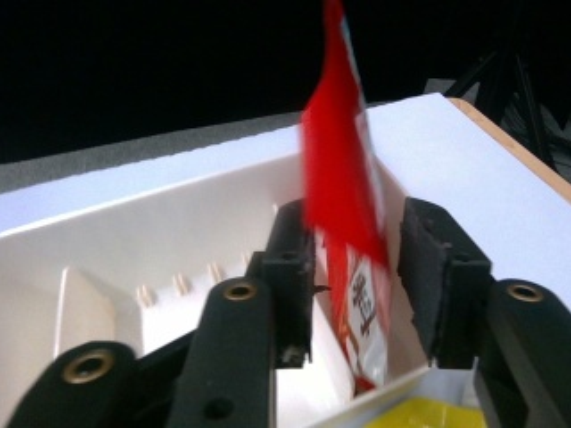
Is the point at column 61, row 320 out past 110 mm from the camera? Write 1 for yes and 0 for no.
1
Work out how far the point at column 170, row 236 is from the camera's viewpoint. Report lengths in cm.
Roughly 25.7 cm
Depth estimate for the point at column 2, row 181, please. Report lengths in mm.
Roughly 1445 mm
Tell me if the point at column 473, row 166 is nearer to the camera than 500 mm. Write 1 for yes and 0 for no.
1
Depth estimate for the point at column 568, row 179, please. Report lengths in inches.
Roughly 47.0 in
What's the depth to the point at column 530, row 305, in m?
Roughly 0.061 m
